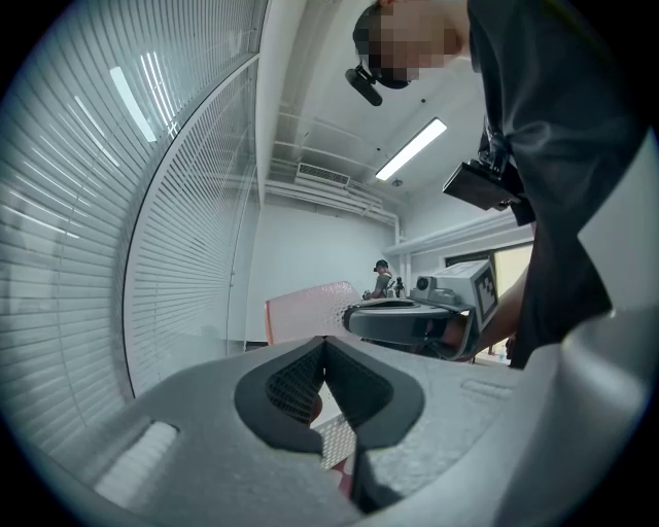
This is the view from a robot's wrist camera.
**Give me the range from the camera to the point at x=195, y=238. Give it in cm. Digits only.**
56.7

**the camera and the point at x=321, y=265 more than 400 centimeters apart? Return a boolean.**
False

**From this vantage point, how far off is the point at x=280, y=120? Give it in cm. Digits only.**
178.5

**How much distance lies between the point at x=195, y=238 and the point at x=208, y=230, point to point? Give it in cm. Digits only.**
14.9

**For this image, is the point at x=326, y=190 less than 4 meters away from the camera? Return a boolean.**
True

